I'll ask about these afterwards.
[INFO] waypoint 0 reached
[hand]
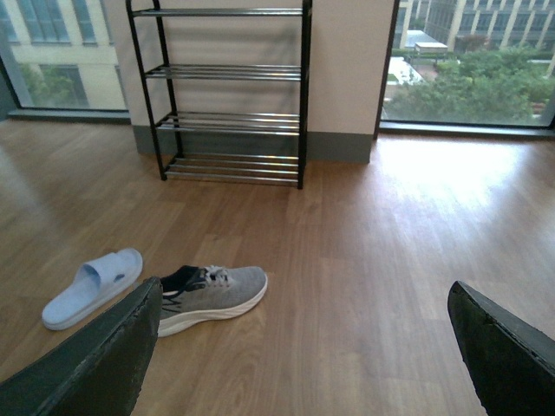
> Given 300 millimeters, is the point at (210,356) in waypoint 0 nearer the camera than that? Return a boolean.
false
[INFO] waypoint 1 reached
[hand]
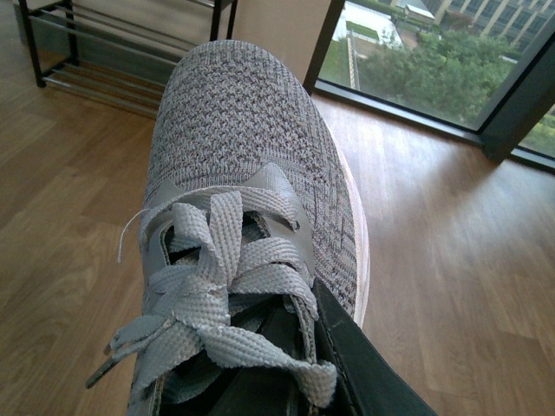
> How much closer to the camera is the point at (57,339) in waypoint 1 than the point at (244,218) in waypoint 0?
465 millimeters
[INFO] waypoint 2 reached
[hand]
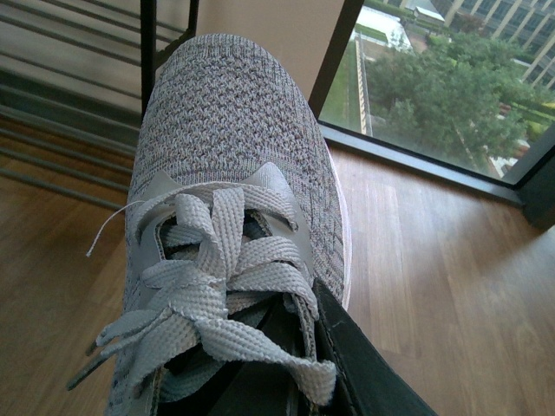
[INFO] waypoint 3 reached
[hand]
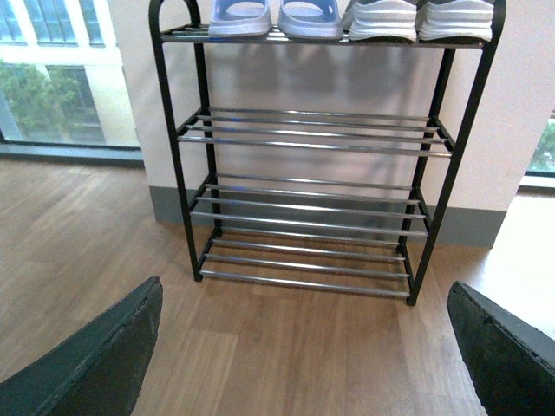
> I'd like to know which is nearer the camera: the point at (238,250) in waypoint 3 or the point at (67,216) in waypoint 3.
the point at (238,250) in waypoint 3
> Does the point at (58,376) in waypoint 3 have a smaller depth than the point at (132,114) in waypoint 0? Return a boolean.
true
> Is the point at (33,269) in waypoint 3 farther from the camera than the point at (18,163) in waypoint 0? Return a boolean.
false
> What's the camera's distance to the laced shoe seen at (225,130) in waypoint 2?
128 millimeters
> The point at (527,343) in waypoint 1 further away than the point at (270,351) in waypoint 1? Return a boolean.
true
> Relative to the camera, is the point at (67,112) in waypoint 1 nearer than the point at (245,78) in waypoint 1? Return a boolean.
false
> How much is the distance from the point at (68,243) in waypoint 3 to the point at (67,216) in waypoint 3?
154 millimeters
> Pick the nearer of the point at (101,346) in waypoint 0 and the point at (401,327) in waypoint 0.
the point at (101,346) in waypoint 0
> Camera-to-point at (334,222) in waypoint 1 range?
127 millimeters
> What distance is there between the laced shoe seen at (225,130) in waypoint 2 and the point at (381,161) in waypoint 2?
1190 millimeters
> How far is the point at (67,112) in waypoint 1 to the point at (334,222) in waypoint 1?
1069 millimeters
